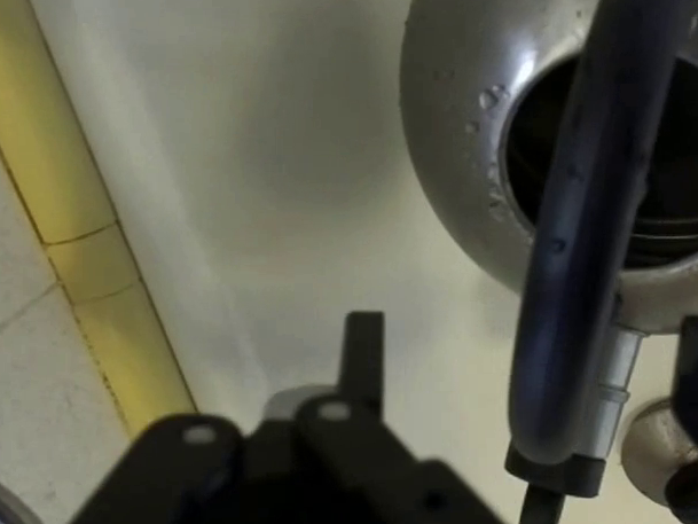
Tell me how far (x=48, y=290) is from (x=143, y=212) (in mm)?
44

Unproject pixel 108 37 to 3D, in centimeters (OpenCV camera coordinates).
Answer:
(-7.9, -7.4, 28.1)

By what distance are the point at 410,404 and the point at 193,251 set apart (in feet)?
0.582

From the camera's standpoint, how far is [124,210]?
0.307 metres

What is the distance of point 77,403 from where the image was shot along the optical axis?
1.040 feet

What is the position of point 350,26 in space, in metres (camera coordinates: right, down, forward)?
(0.001, -0.104, 0.375)

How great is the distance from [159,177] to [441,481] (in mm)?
225

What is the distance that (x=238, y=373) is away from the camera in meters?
0.342

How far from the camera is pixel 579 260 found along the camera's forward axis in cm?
16.2

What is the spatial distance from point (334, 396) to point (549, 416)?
0.075 metres

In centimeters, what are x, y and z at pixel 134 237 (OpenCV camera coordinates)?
(-7.9, -0.9, 31.1)

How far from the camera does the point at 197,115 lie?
0.311 m

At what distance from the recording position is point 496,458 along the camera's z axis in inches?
19.35

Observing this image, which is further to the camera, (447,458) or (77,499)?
(447,458)

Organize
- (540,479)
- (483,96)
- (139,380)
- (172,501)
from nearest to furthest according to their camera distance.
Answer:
(172,501)
(483,96)
(540,479)
(139,380)

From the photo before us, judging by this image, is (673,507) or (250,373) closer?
(250,373)

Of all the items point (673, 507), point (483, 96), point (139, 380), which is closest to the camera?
point (483, 96)

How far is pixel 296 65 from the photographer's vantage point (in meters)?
0.354

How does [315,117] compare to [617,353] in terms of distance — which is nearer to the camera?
[617,353]

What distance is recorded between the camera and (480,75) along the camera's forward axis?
270 mm

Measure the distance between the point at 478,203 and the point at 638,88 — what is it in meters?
0.135

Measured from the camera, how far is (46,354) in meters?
0.305

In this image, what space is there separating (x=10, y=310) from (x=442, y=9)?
17.9cm
